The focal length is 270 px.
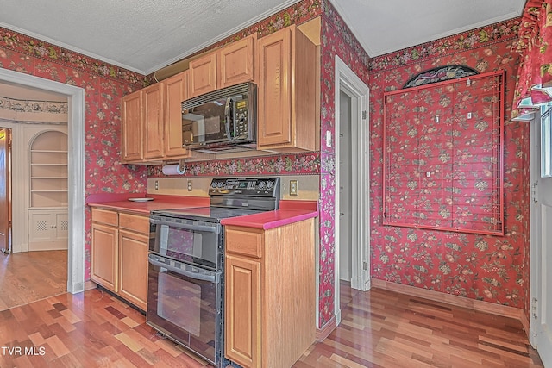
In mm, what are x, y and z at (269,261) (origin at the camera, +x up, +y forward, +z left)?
(-431, 1525, 36)

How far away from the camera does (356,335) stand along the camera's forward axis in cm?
207

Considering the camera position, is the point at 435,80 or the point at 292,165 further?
the point at 435,80

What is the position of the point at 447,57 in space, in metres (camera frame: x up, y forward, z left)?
(1.19, 2.58, -1.61)

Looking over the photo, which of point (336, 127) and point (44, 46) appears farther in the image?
point (44, 46)

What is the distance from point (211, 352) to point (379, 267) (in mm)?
2007

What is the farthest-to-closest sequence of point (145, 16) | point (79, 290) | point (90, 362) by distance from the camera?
point (79, 290), point (145, 16), point (90, 362)

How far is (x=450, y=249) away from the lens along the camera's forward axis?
101 inches

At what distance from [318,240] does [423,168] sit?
1.42m

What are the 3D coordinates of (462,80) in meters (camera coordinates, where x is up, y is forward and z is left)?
(0.94, 2.49, -1.69)

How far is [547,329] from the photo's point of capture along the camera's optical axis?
1695mm

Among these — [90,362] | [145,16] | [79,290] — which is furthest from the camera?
[79,290]

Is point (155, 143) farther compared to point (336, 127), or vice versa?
point (155, 143)

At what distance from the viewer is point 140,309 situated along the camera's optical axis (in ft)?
7.96

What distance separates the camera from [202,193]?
2.92 metres

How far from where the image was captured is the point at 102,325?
220 cm

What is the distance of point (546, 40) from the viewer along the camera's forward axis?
1.27 meters

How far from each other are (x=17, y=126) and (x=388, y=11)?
556 cm

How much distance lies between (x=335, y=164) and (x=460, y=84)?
1.42 metres

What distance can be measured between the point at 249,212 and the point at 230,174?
711 millimetres

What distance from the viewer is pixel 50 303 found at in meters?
2.58

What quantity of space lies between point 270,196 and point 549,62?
172 centimetres

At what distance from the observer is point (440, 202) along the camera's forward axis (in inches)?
103
